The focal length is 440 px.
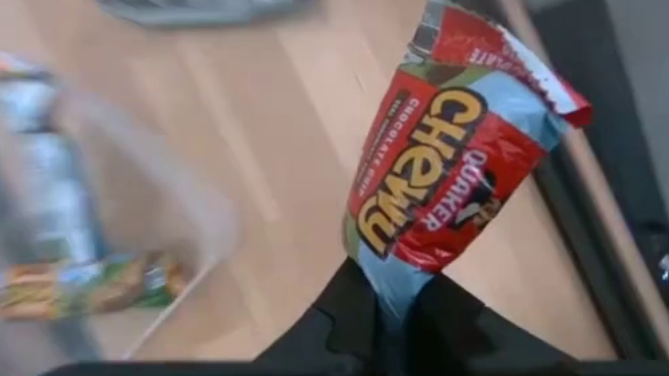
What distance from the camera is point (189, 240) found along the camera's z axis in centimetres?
27.6

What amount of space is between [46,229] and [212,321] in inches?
4.95

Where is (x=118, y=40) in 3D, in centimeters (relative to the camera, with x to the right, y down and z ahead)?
(-13.7, -9.3, 27.5)

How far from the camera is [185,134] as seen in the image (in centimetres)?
27.4

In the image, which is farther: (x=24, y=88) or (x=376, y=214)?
(x=24, y=88)

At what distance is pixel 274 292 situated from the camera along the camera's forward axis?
0.274 meters

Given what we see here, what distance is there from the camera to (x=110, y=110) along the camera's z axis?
27.7 cm

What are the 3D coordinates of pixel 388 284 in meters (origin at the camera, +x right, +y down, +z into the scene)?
(0.010, 0.018, 0.082)

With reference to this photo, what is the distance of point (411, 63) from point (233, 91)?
0.665 feet

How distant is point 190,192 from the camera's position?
0.275m

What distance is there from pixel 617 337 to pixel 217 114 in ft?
0.915

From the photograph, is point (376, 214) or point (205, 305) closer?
point (376, 214)

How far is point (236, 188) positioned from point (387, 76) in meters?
0.116

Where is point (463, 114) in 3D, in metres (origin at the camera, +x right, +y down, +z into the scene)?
(0.023, -0.013, 0.077)

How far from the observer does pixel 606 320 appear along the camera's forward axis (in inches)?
10.14

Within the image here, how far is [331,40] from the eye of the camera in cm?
26.5

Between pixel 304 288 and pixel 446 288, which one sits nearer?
pixel 446 288

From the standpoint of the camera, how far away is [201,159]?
27.4cm

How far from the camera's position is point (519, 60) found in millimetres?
77

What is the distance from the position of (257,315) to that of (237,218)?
63mm

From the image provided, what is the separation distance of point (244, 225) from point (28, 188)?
0.147 m
